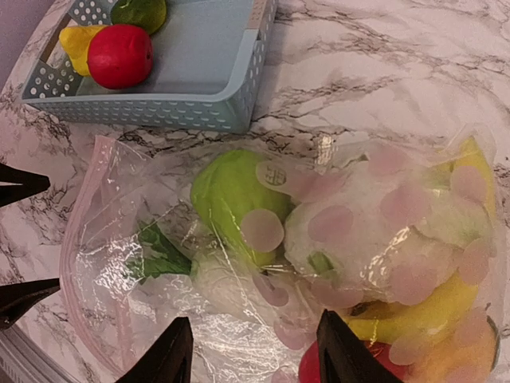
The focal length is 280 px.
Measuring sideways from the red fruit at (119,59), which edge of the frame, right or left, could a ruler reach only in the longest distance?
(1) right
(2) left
1
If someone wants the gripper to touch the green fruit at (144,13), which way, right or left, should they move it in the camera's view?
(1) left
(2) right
1
